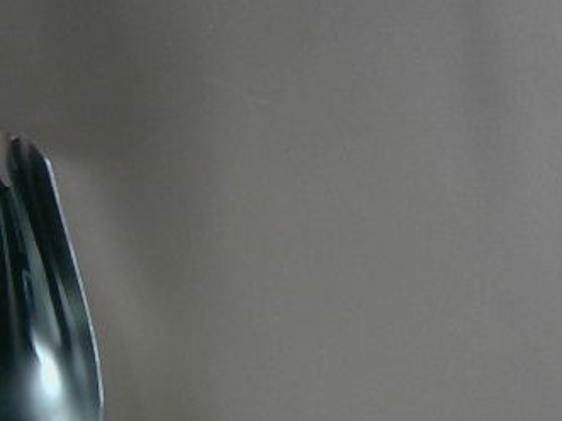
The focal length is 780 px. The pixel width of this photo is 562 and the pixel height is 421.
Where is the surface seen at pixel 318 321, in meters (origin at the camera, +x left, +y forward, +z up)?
(-0.015, 0.307, -0.044)

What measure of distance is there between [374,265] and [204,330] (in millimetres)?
71

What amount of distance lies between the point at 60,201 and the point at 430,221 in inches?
5.61

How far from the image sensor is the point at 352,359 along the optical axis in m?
0.307

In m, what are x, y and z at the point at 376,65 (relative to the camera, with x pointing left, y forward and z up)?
(-0.036, 0.299, 0.055)

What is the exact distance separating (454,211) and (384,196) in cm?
2.8

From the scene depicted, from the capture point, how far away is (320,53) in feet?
0.983

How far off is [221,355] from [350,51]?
12.8 cm

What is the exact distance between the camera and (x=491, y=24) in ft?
0.968

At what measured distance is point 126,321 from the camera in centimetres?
31.2

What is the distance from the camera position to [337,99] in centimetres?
30.0

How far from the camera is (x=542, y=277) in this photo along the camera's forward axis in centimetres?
30.1

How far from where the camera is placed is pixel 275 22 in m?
0.300

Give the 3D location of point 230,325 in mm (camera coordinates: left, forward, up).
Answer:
(20, 309, -45)

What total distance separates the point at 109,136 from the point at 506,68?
154 millimetres

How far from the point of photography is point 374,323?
30.6cm

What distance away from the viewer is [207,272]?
0.308 metres
